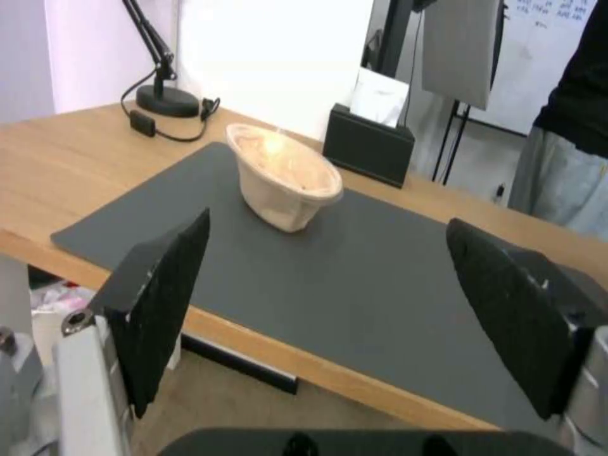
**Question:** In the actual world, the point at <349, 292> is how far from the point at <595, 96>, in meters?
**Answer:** Around 1.243 m, point to point.

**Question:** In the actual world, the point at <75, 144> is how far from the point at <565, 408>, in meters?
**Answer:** Around 0.598 m, point to point.

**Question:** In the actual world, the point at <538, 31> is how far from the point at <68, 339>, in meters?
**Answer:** Around 3.089 m, point to point.

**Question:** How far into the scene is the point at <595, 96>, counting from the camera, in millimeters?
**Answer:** The camera is 1050 mm from the point at <595, 96>.

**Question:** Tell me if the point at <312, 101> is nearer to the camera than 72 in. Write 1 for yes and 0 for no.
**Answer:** 1

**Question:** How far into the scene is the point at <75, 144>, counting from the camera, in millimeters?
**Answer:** Its depth is about 478 mm.

